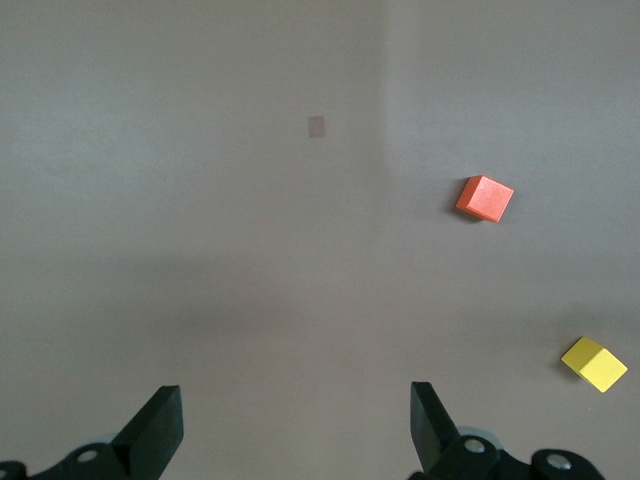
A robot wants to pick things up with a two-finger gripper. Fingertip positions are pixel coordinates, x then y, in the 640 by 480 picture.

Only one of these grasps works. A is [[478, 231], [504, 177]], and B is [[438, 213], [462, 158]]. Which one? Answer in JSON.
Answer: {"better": "A", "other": "misses"}

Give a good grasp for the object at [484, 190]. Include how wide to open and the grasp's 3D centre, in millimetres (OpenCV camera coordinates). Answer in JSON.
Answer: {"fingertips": [[456, 185], [505, 214]], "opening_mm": 83, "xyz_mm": [225, -64, 552]}

